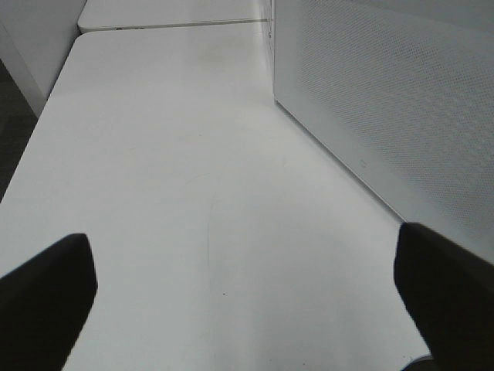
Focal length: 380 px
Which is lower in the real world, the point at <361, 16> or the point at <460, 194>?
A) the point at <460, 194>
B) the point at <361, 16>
A) the point at <460, 194>
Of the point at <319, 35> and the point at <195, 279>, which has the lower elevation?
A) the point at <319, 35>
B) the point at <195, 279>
B) the point at <195, 279>
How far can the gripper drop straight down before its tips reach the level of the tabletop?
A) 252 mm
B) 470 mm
A) 252 mm
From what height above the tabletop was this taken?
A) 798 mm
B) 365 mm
B) 365 mm
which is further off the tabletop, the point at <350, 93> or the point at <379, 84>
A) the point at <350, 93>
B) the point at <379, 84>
B) the point at <379, 84>
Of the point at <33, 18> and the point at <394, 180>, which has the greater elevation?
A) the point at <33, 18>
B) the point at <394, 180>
A) the point at <33, 18>
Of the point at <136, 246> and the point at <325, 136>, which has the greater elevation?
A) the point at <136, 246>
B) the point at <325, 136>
B) the point at <325, 136>
